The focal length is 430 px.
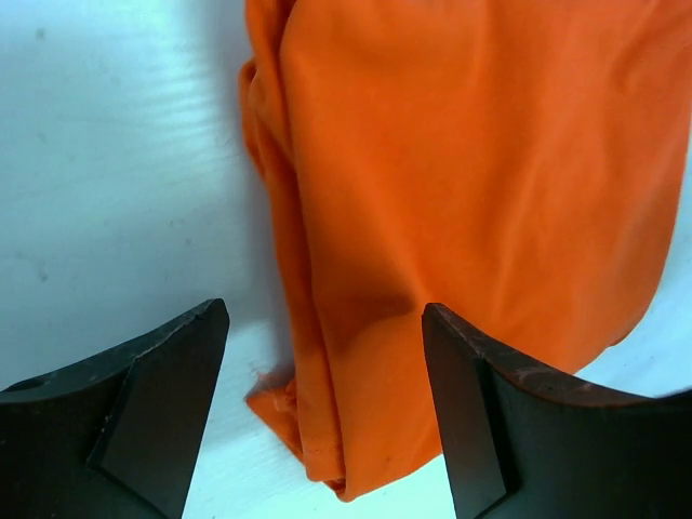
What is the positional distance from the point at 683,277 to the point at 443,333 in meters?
0.31

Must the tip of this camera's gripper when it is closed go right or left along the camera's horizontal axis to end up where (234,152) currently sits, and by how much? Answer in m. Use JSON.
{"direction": "left", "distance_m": 0.030}

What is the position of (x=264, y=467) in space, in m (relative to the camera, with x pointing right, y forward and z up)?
(-0.033, 0.189, -0.091)

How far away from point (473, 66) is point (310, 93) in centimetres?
7.0

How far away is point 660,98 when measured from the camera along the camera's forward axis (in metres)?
0.21

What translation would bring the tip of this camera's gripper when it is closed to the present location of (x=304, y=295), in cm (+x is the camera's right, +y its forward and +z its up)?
(-0.7, 0.6, 0.5)

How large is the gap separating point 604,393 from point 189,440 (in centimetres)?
10.2

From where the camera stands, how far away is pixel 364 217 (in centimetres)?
14.6

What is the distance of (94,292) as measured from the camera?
0.14 metres

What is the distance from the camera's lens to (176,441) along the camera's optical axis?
109 millimetres

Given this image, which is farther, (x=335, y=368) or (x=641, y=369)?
(x=641, y=369)

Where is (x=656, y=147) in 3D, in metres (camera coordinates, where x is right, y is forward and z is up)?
(0.166, 0.219, 0.061)

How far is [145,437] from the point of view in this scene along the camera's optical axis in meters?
0.09

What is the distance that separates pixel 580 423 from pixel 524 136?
5.98 inches

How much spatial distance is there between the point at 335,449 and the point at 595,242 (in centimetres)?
16.4

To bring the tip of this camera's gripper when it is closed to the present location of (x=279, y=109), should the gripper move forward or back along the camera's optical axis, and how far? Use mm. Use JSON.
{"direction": "back", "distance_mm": 21}

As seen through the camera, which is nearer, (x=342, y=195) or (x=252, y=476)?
(x=342, y=195)

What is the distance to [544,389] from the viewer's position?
73 mm

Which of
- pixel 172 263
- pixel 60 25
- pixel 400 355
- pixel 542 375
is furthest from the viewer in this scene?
pixel 400 355

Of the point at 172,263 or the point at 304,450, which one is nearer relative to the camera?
the point at 172,263

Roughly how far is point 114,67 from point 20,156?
3.6 centimetres

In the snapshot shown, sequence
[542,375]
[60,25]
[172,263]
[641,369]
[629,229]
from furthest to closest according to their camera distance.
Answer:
[641,369]
[629,229]
[172,263]
[60,25]
[542,375]

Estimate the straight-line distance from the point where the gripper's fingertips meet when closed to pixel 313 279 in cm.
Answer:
1.2

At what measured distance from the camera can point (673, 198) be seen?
240 mm

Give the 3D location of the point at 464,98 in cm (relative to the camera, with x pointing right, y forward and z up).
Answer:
(4.9, 16.3, 6.4)

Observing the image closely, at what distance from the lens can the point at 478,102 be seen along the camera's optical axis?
0.17 m

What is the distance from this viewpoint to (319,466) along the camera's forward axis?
0.577ft
